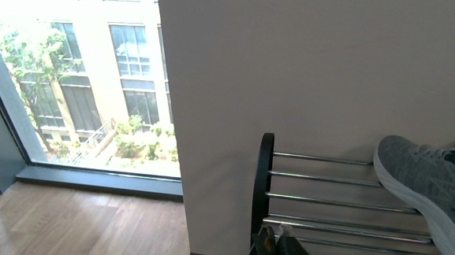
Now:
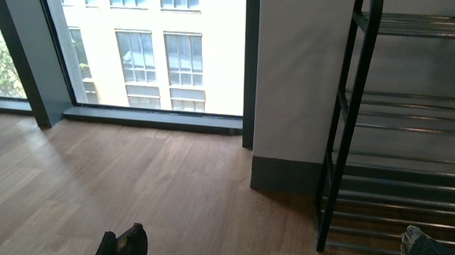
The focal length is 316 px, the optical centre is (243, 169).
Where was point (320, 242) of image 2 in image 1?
out of view
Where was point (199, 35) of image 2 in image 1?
hidden
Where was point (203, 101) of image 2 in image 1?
hidden
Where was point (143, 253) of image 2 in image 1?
on the gripper
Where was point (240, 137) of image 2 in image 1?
hidden
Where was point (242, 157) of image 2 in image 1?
hidden
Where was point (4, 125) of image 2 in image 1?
out of view
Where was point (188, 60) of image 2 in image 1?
hidden
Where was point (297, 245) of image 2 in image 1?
out of view
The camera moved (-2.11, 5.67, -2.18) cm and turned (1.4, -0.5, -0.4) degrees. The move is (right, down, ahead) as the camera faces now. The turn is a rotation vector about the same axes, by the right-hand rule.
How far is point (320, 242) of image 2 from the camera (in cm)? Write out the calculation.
Same point in image 1: out of view, so can't triangulate
Estimated depth ~ 70.4 cm
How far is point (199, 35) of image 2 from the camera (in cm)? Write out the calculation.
Same point in image 1: hidden, so can't triangulate
Estimated depth ~ 113.2 cm
